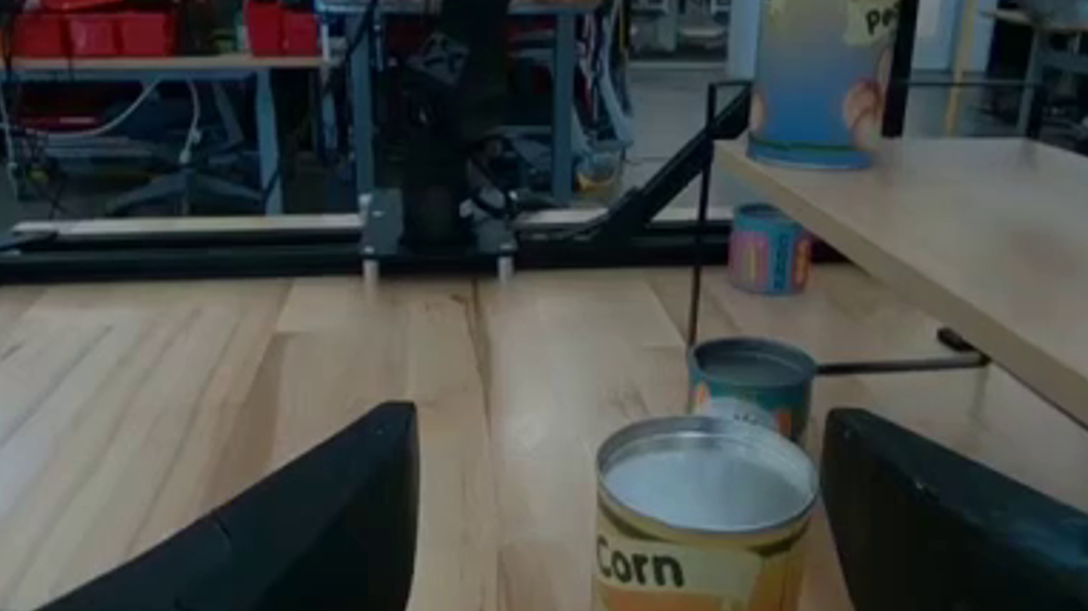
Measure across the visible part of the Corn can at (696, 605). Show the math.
True span ≈ 6.1 cm
Opposite edges: (591, 600), (794, 610)
Span in the image = √((794 - 591)² + (610 - 600)²) = 203 px
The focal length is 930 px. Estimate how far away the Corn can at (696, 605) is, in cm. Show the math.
Depth = focal length × true span / span in the image = 930 × 6.1 / 203 = 27.9 cm
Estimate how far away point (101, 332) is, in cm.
63.4
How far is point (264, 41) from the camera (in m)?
3.036
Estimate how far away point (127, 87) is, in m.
3.419
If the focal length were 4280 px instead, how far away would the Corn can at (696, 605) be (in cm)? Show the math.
Depth = focal length × true span / span in the image = 4280 × 6.1 / 203 = 128.6 cm
